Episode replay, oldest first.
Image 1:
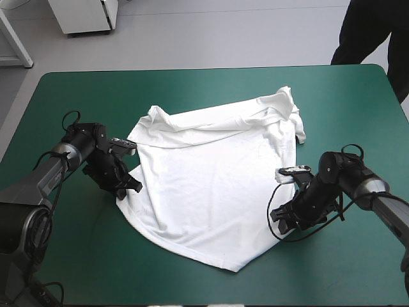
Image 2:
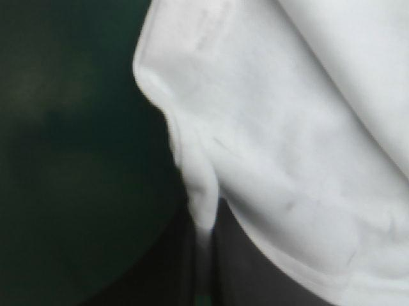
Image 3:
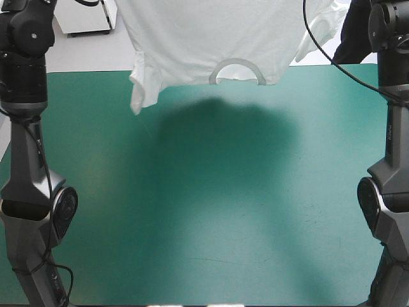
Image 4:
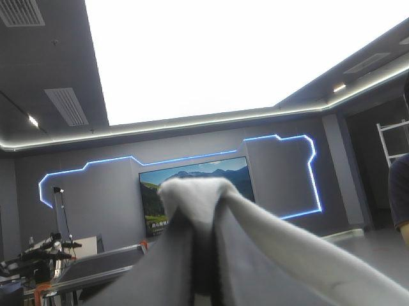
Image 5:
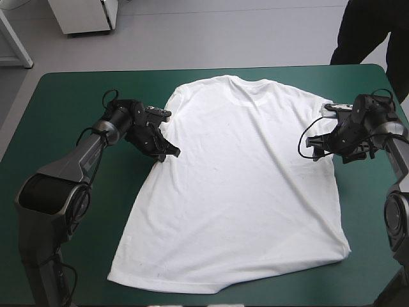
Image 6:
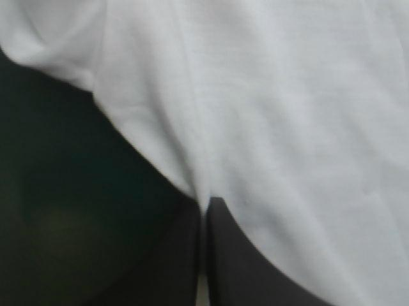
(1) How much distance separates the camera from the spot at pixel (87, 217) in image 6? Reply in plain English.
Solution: The spot at pixel (87, 217) in image 6 sits 11.5 cm from the camera.
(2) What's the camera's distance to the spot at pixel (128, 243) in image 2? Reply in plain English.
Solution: Judging by eye, the spot at pixel (128, 243) in image 2 is 11.9 cm from the camera.
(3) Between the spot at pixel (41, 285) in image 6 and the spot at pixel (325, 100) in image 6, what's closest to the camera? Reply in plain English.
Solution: Between the spot at pixel (41, 285) in image 6 and the spot at pixel (325, 100) in image 6, the one closer to the camera is the spot at pixel (41, 285) in image 6.
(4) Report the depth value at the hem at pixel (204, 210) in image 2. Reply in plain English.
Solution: The z-distance from the camera to the hem at pixel (204, 210) in image 2 is 10.4 cm.
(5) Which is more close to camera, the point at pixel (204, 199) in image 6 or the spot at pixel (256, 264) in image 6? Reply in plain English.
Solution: Measured from the camera, the closer of the point at pixel (204, 199) in image 6 and the spot at pixel (256, 264) in image 6 is the spot at pixel (256, 264) in image 6.
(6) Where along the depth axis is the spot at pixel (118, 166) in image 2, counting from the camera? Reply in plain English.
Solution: The spot at pixel (118, 166) in image 2 has a depth from the camera of 10.4 cm.
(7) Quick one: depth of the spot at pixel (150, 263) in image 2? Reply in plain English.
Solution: The spot at pixel (150, 263) in image 2 sits 7.4 cm from the camera.
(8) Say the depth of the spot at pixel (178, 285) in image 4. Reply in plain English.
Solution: The distance between the lens and the spot at pixel (178, 285) in image 4 is 6.5 cm.
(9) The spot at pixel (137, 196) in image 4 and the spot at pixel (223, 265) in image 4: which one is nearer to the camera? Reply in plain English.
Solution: Between the spot at pixel (223, 265) in image 4 and the spot at pixel (137, 196) in image 4, the nearer to the camera turns out to be the spot at pixel (223, 265) in image 4.
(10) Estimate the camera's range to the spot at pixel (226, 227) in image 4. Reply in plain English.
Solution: The camera sees the spot at pixel (226, 227) in image 4 at a depth of 9.2 cm.
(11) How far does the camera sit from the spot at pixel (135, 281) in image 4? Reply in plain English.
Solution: Judging by eye, the spot at pixel (135, 281) in image 4 is 6.7 cm from the camera.
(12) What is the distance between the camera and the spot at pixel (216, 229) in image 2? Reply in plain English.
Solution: Judging by eye, the spot at pixel (216, 229) in image 2 is 9.2 cm from the camera.
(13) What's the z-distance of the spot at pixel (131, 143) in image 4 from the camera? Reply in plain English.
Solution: The scene depth at the spot at pixel (131, 143) in image 4 is 479.4 cm.
